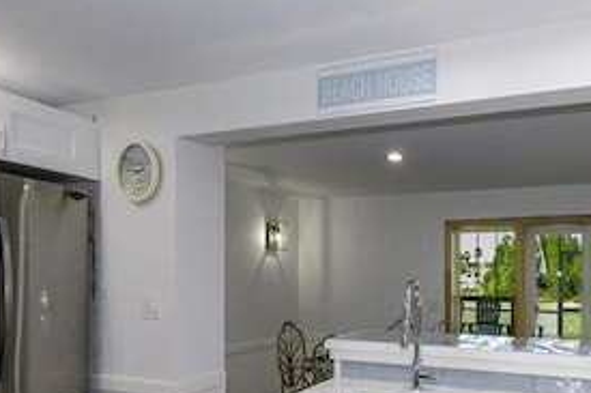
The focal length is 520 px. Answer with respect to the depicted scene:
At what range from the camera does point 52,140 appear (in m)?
2.92

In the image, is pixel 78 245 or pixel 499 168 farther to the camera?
pixel 499 168

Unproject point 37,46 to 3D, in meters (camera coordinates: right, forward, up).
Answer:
(-0.96, 2.53, 0.55)

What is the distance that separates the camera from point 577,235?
15.8 ft

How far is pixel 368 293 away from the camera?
5.88 meters

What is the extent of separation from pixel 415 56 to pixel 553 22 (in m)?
0.54

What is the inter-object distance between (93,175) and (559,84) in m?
2.35

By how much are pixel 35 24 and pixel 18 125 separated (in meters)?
0.63

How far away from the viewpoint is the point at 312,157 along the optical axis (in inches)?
170

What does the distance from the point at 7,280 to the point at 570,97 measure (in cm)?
244

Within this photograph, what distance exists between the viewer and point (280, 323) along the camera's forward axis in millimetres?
5608

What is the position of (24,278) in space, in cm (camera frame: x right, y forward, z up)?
(-115, 262, -40)

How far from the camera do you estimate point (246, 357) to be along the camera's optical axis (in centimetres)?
501

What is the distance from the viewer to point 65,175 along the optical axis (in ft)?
9.91

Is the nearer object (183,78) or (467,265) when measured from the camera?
(183,78)

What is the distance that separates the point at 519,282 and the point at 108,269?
3.88 metres

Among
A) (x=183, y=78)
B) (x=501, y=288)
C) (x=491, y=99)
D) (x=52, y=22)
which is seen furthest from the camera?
(x=501, y=288)

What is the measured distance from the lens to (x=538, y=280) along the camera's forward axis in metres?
4.97

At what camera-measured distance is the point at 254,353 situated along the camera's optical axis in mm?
5128

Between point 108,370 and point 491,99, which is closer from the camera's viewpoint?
point 491,99

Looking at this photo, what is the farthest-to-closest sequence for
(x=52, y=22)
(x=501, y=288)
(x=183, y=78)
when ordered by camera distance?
1. (x=501, y=288)
2. (x=183, y=78)
3. (x=52, y=22)

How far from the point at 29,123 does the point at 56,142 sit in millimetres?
137

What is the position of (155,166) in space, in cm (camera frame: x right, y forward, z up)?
(-64, 289, 11)
